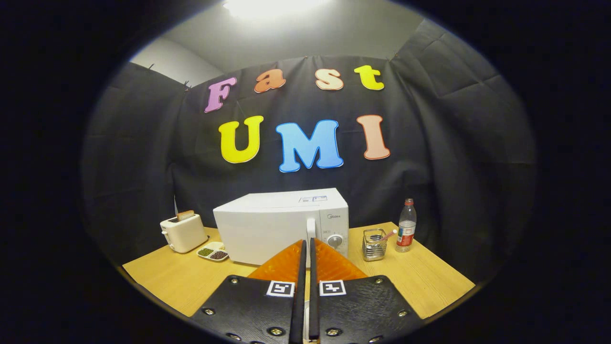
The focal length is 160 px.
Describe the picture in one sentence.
A gripper reaches toward a white microwave on a wooden table with a toaster, a metal holder and a bottle, in front of a black curtain with colourful letters spelling Fast UMI.
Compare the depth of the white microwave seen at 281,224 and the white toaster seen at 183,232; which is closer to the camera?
white microwave
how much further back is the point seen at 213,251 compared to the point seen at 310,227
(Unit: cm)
13.5
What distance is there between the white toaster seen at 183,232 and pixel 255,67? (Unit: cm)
134.4
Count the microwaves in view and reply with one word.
One
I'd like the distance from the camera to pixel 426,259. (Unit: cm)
31.6
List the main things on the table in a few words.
Toaster, small dishes, microwave, metal holder, bottle
